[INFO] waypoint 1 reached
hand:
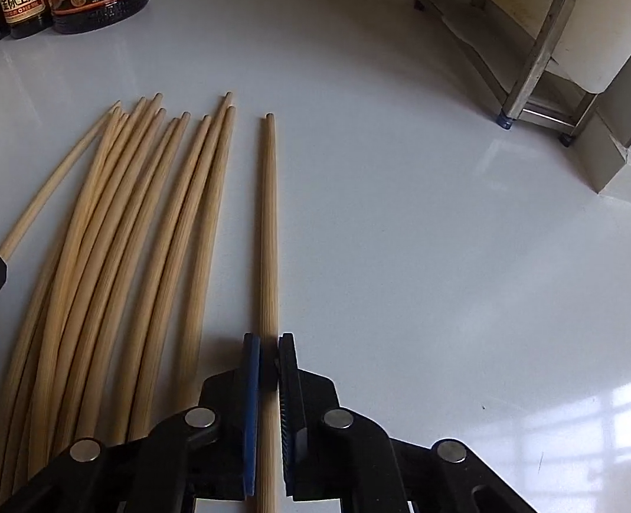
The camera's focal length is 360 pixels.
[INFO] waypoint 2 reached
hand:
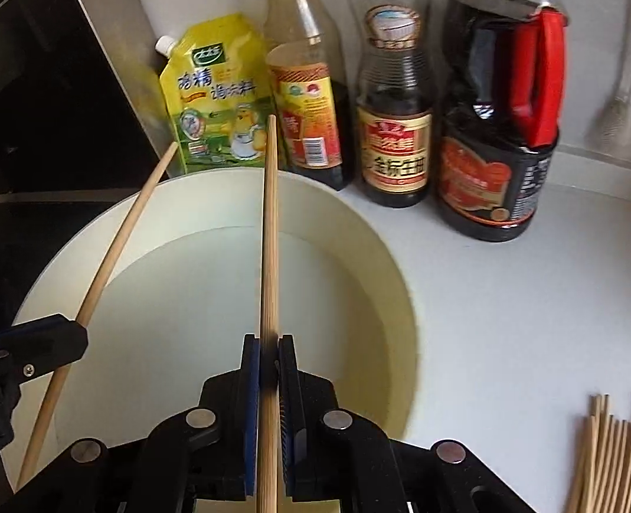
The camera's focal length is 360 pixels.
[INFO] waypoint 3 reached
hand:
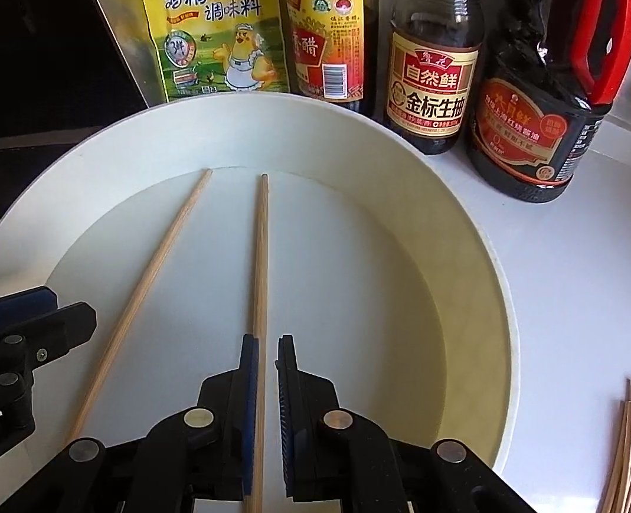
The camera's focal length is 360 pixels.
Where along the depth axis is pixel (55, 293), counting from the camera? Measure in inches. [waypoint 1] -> 4.4
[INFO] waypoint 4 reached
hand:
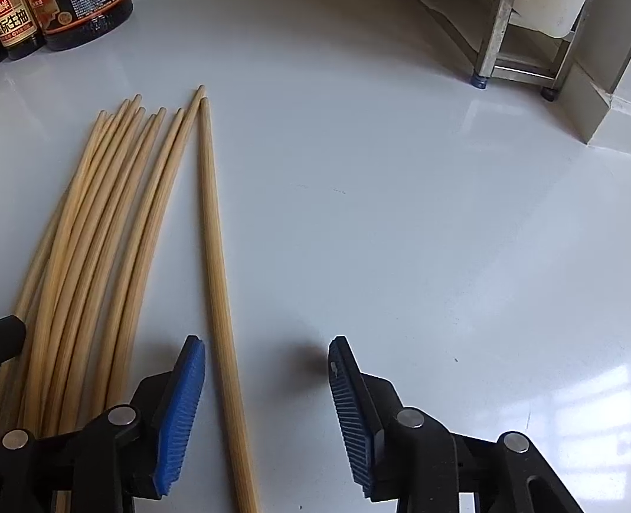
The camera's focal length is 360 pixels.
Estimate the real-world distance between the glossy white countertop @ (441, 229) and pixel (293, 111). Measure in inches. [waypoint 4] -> 4.0
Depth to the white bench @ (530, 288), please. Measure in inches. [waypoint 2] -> 10.3
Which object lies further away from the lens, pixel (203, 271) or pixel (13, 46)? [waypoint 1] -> pixel (13, 46)
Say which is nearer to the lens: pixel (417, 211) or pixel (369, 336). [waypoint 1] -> pixel (369, 336)
